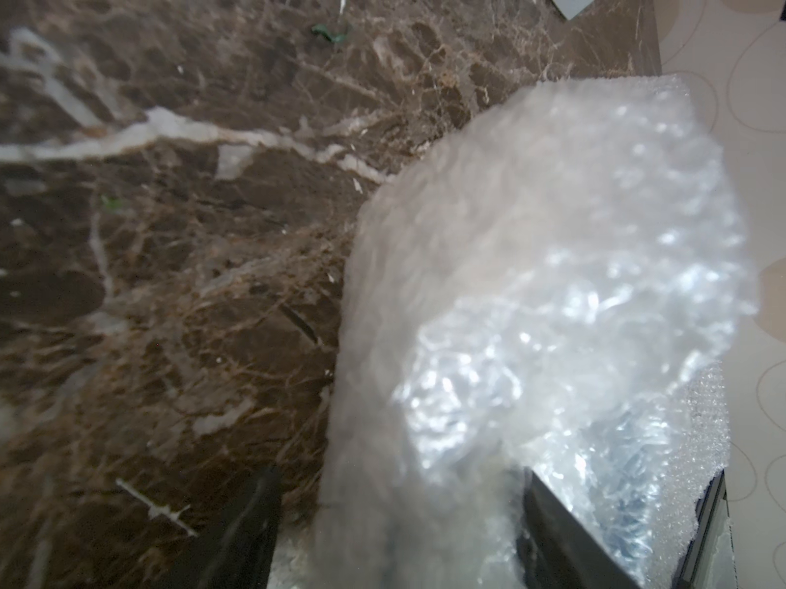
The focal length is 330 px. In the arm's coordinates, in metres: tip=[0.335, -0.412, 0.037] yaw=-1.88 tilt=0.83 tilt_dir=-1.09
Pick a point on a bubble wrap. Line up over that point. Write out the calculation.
Bubble wrap: at (547, 222)
Where the gripper would land: (348, 456)
Gap right in the image ~ -0.002 m
Gap up in the image ~ 0.059 m
Image right, in the arm's axes = (cos(yaw), sin(yaw)) = (cos(-1.88), sin(-1.88)) = (-0.304, -0.953)
Image up, in the arm's axes = (-sin(yaw), cos(yaw)) = (0.953, -0.304)
Move = gap right * image right + gap up * image up = -0.002 * (-0.304, -0.953) + 0.059 * (0.953, -0.304) = (0.057, -0.016) m
Target = tip + move = (0.335, -0.412) + (0.057, -0.016) = (0.392, -0.428) m
Distance to move = sqrt(0.057**2 + (-0.016)**2) = 0.059 m
Lined up already (within 0.02 m)? 0.059 >= 0.02, so no
